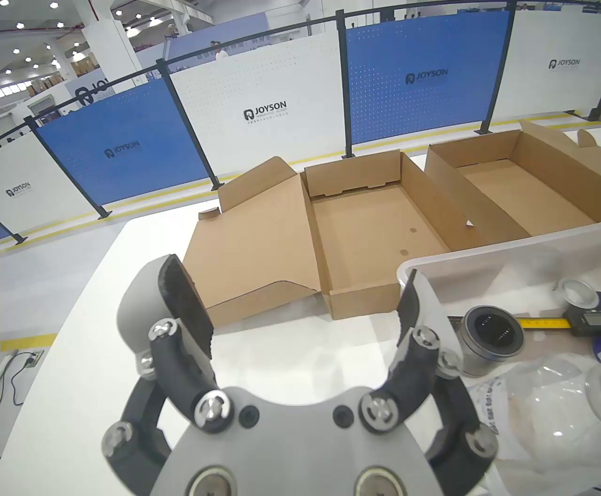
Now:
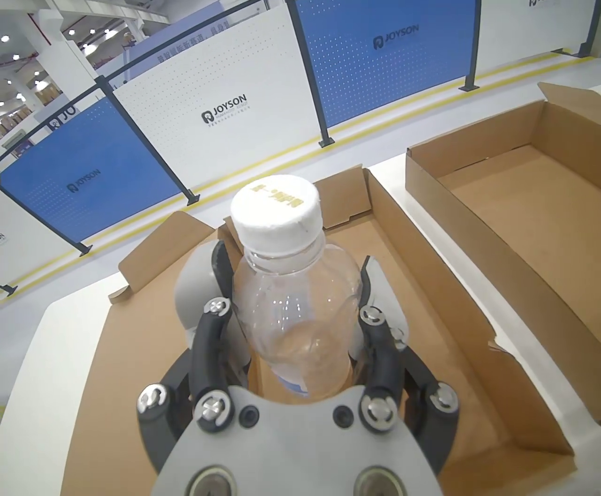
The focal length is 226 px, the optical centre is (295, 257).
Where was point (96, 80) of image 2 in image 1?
[154, 61]
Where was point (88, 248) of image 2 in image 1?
[107, 213]
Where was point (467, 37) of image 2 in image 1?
[489, 87]
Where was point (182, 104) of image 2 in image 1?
[229, 99]
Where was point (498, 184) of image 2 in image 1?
[484, 177]
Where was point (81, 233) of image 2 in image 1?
[104, 197]
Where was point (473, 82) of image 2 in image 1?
[487, 127]
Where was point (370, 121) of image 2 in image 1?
[391, 146]
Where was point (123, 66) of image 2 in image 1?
[180, 56]
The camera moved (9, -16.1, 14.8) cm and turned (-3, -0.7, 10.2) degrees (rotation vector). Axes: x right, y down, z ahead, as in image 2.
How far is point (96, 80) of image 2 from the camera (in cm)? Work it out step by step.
Same point in image 1: (154, 61)
Lens distortion: too large to triangulate
Depth: about 156.3 cm
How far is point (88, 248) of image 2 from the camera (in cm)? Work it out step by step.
Same point in image 1: (107, 213)
Lens distortion: too large to triangulate
Depth: about 260.9 cm
